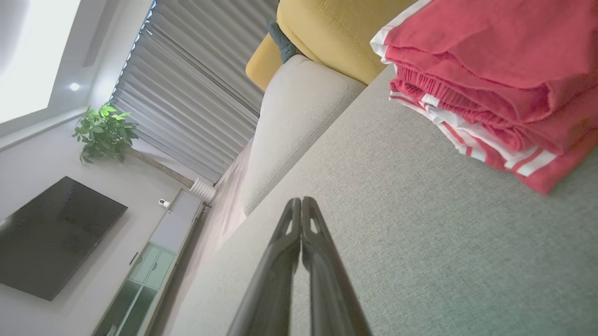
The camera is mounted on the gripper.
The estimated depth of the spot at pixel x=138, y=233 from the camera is 2741 mm.
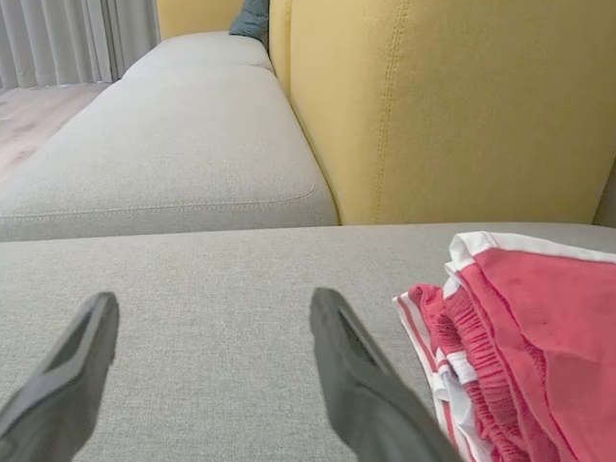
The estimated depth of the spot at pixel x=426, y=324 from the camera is 314 mm.
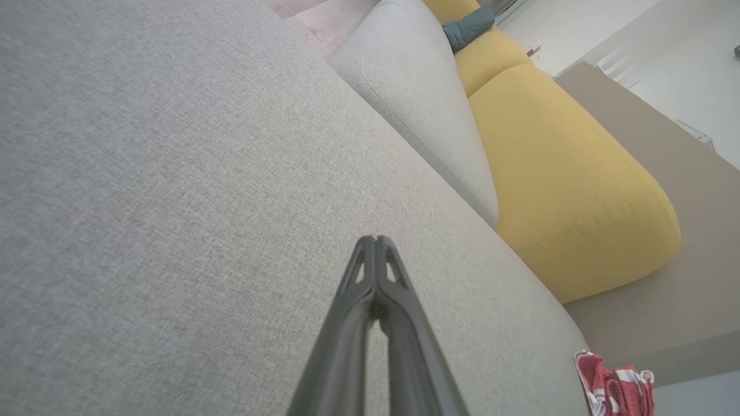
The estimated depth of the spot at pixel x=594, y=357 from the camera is 449 mm.
